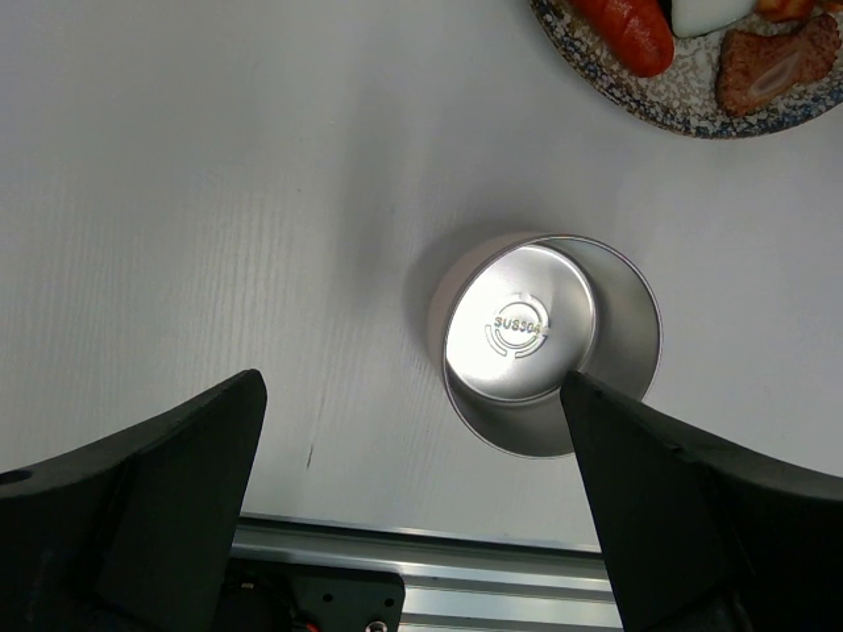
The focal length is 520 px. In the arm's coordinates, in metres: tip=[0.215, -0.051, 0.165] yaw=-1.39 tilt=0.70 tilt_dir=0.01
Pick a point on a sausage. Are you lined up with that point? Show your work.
Sausage: at (634, 29)
Where the gripper would land if lowered vertically: (381, 306)
Error right in the picture ≈ 0.124 m
Error up in the picture ≈ 0.147 m
Picture right, in the arm's axes = (cos(yaw), sin(yaw)) = (cos(-1.39), sin(-1.39)) = (0.180, -0.984)
Picture up, in the arm's axes = (-sin(yaw), cos(yaw)) = (0.984, 0.180)
Move = error right × picture right + error up × picture up = 0.124 × (0.180, -0.984) + 0.147 × (0.984, 0.180) = (0.167, -0.096) m
Goal = tip + move = (0.215, -0.051) + (0.167, -0.096) = (0.382, -0.147) m
Length of the move = √(0.167² + (-0.096)²) = 0.193 m
Lined up (within 0.02 m)? 0.193 ≥ 0.02, so no
